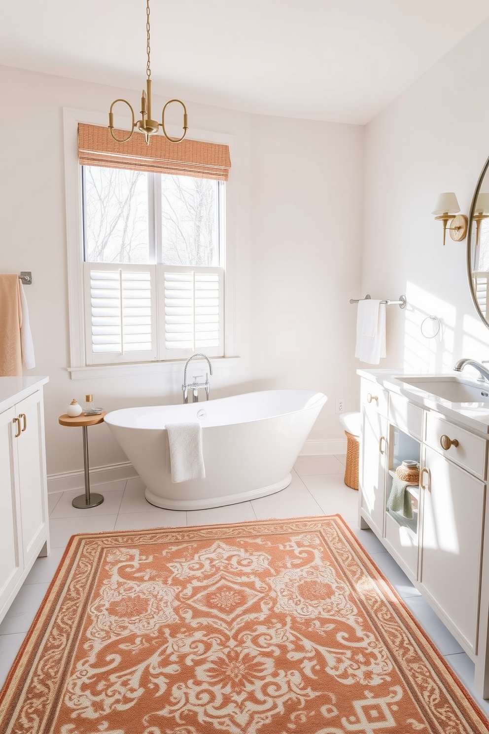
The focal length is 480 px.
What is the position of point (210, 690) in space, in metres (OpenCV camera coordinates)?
(-0.11, 1.08, 1.59)

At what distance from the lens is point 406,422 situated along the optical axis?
2.11 metres

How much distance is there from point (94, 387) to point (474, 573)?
8.50 ft

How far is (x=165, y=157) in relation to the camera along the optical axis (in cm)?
336

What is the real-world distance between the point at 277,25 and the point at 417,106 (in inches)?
43.3

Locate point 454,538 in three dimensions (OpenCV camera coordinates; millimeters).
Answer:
(754, 618, 1710)

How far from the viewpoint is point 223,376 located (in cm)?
376

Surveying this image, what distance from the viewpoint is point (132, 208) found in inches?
134

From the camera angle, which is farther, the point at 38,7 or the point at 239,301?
the point at 239,301

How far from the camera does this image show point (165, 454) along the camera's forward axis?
2.79 m

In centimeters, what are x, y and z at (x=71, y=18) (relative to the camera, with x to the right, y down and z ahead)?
(-89, -178, 243)

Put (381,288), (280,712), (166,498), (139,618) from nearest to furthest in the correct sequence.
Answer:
(280,712), (139,618), (166,498), (381,288)

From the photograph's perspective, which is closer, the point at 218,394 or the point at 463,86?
the point at 463,86

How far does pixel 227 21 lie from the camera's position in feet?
8.07

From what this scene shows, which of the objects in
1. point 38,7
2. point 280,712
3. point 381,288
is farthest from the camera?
point 381,288

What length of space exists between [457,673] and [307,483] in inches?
71.0

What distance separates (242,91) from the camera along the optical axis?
10.8 feet

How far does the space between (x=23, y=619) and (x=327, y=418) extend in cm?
273

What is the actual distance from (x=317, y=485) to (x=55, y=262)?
2.35m

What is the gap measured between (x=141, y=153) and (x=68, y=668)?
118 inches

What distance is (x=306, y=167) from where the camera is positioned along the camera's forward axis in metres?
3.81

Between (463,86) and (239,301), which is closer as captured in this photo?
(463,86)

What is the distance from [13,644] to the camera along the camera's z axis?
1817 mm
